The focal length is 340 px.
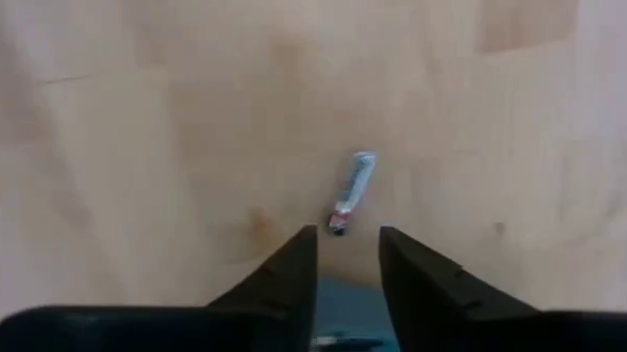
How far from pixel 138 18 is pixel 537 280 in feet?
0.824

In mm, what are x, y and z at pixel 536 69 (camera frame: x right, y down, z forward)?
(107, -51, 159)

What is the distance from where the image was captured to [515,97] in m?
0.162

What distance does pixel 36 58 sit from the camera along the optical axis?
5.15 inches

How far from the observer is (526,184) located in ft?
0.587

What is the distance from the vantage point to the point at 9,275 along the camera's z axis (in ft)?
0.516

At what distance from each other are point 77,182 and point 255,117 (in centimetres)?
8.3

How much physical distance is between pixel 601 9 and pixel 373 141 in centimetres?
12.3

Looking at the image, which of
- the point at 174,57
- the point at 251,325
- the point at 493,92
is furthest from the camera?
the point at 493,92

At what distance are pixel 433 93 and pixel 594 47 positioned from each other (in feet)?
0.274

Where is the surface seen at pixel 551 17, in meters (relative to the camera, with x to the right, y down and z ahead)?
(0.110, -0.073, 0.152)

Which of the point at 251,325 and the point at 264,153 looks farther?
the point at 264,153

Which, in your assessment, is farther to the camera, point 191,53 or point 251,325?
point 191,53

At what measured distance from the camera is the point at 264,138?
152 millimetres

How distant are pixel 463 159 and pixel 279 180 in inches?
3.68

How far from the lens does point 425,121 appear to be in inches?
6.29

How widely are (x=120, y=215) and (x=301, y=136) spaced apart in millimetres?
91

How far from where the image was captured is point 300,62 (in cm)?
14.4

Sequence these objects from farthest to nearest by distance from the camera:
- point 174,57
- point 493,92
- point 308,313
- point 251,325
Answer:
point 493,92
point 174,57
point 308,313
point 251,325

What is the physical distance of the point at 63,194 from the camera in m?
0.148

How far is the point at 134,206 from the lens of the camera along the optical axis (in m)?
0.154

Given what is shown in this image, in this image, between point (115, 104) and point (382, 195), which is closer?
point (115, 104)

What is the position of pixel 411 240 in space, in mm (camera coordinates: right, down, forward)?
(27, 18, 91)
